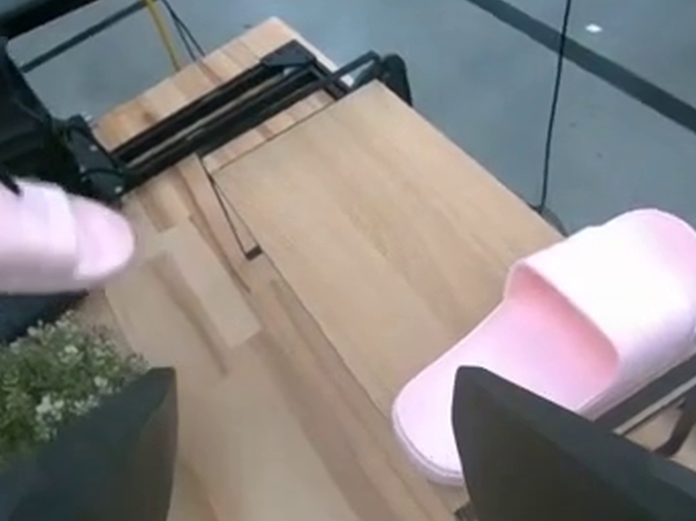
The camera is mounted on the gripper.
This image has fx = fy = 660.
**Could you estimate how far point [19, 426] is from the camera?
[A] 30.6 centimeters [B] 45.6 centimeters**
B

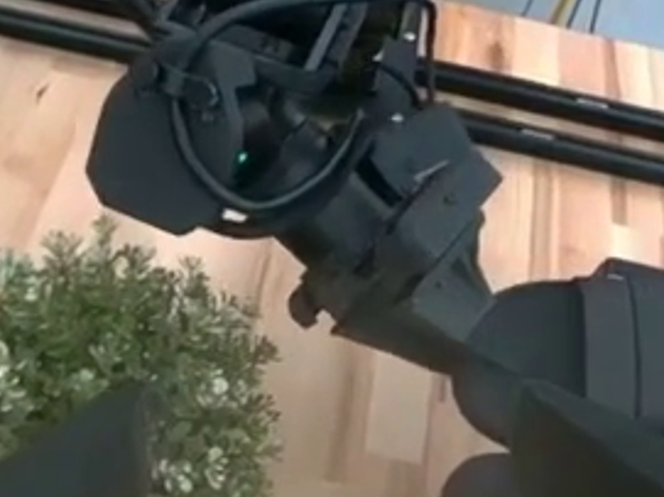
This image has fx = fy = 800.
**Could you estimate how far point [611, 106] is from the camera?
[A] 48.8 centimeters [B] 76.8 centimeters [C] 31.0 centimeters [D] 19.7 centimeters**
B

